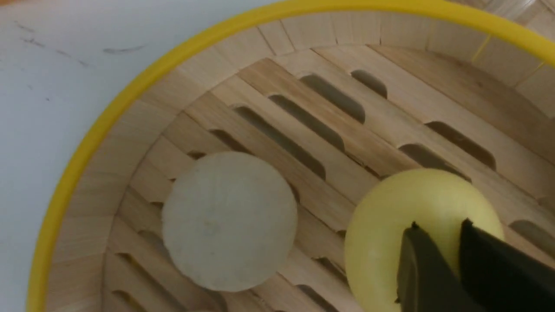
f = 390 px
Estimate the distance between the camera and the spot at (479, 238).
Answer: 0.099 m
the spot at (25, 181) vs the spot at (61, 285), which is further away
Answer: the spot at (25, 181)
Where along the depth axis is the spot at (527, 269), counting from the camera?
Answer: 0.090 m
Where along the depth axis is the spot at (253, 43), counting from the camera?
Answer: 0.161 m
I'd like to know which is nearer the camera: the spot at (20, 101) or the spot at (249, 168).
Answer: the spot at (249, 168)
